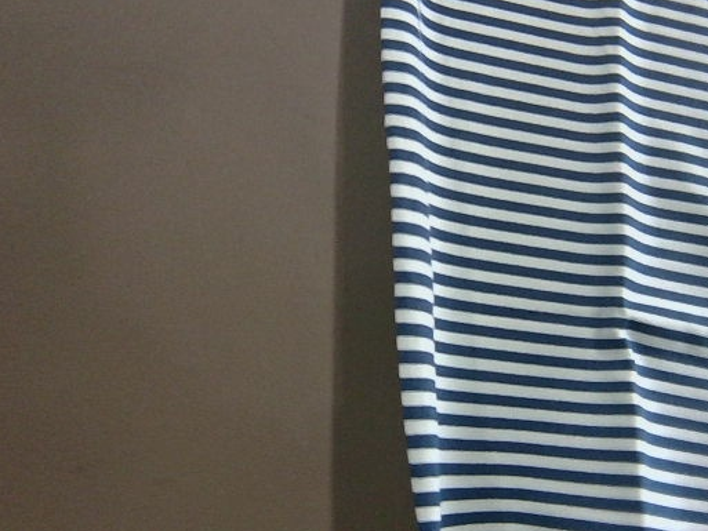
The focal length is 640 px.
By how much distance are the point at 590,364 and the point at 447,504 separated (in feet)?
0.205

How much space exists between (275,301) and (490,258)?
6.8 centimetres

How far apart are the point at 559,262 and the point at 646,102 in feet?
0.219

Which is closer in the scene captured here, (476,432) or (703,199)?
(476,432)

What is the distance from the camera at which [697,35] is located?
0.222m

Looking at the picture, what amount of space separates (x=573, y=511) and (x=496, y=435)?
3.2 cm

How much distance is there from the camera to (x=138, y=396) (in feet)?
0.586

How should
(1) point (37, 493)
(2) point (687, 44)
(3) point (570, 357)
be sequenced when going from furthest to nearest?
(2) point (687, 44)
(3) point (570, 357)
(1) point (37, 493)

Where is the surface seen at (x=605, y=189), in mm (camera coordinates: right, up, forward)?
(83, 25, 207)

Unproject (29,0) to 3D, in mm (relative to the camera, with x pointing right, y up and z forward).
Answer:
(-94, 77, 189)

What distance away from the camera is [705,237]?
21.0cm

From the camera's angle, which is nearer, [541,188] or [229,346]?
[229,346]

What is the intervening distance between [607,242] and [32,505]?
0.183 m

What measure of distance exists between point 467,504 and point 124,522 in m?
0.092

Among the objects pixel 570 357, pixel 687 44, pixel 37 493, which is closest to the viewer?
pixel 37 493

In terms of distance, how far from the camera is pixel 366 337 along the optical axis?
0.184 meters

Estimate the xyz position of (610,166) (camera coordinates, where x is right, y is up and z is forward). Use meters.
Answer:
(0.085, 0.033, 0.209)

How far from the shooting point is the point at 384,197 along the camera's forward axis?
0.623 feet

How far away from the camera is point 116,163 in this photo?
0.609 ft

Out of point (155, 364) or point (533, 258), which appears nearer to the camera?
point (155, 364)

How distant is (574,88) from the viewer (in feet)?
0.693

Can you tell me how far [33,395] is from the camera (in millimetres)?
177

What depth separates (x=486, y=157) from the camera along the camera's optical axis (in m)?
0.204
